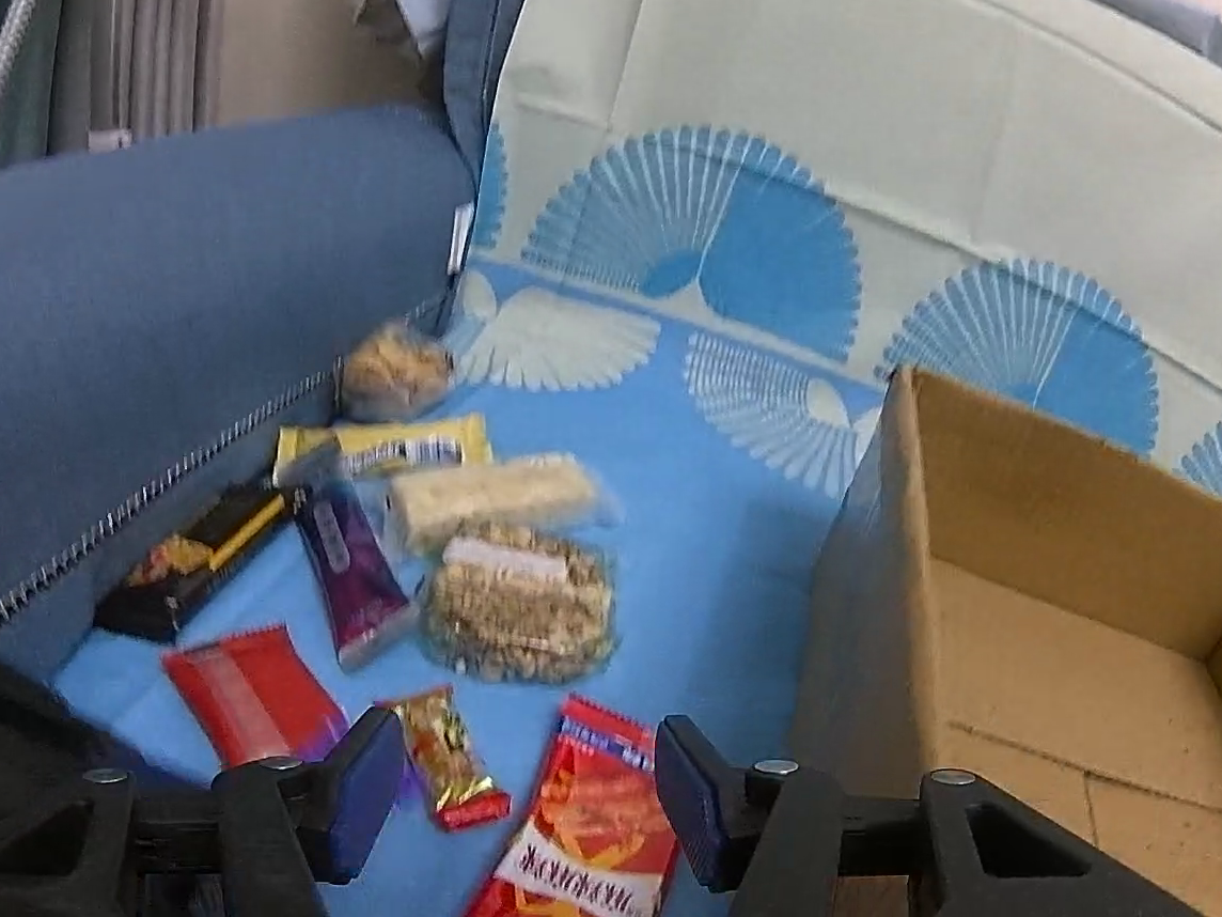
[request] If the arm reached for the image centre instead of the red flat pack located at x=250, y=708, which way would it need to shift to reach the red flat pack located at x=250, y=708, right or left?
[reply] left
[request] If paint floods the photo upward from the bottom, does the long red packet located at x=584, y=852 stay clear of it longer than the pale bar located at x=496, y=494?
[reply] no
[request] A caption banner slides in from one edge of the photo. From which edge, bottom or top, must it come to cover the long red packet located at x=584, y=852 before the yellow bar located at x=389, y=451?
[reply] bottom
[request] To reach the round oat cake pack located at x=522, y=611 starting at the red flat pack located at x=250, y=708, which would be the wrong way to move in the image, left or right?
[reply] left
[request] Which way should the camera pan to bring the black-and-gold pack located at x=197, y=563 to the middle of the frame: left or right?
[reply] left
